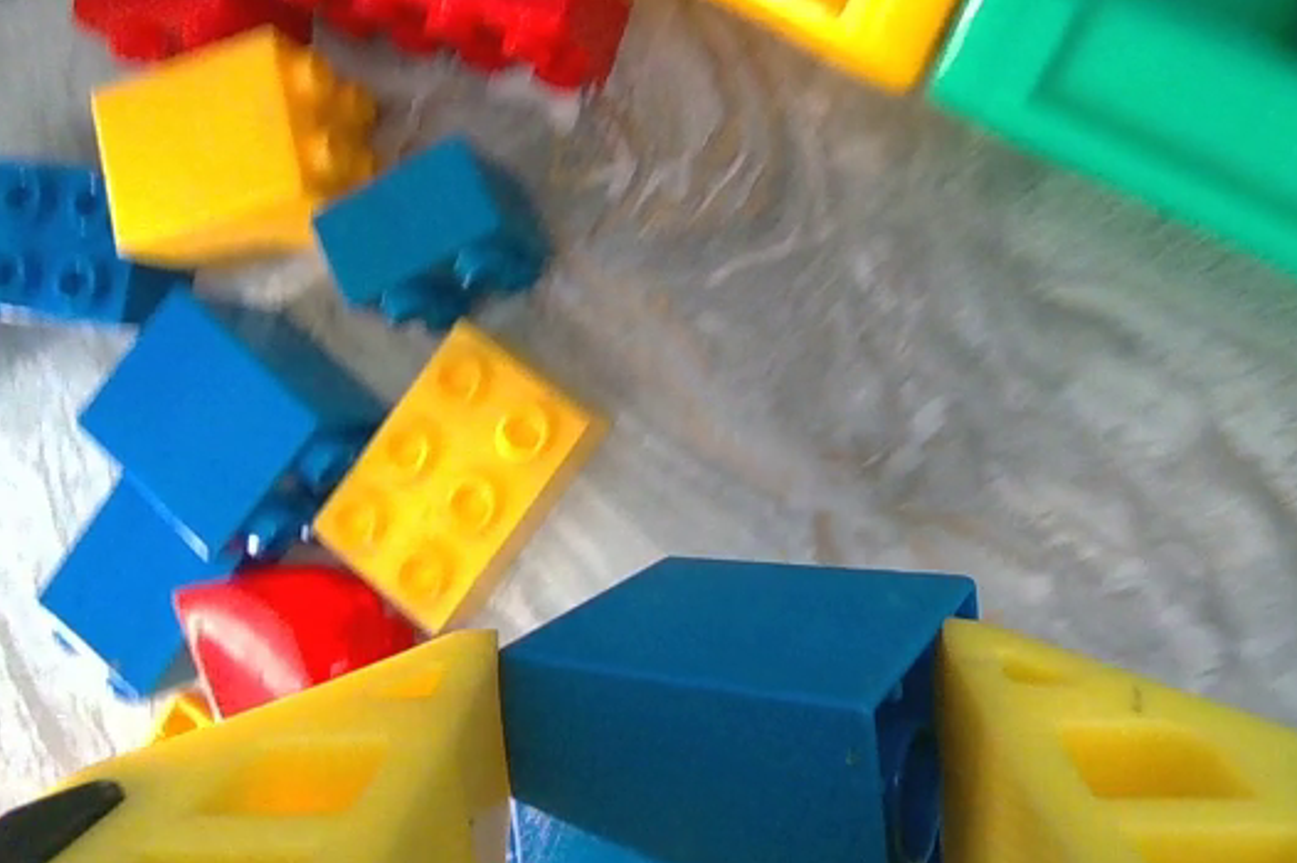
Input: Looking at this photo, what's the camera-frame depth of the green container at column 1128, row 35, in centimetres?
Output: 14.0 centimetres or so.
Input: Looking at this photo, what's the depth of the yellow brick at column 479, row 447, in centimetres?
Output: 17.5 centimetres or so.
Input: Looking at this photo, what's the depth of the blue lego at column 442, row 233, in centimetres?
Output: 16.8 centimetres or so.
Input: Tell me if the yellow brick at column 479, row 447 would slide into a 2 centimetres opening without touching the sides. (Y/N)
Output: N
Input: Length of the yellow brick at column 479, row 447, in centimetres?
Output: Best guess, 4.9 centimetres.
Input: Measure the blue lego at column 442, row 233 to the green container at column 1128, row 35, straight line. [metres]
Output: Somewhere around 0.115 metres.
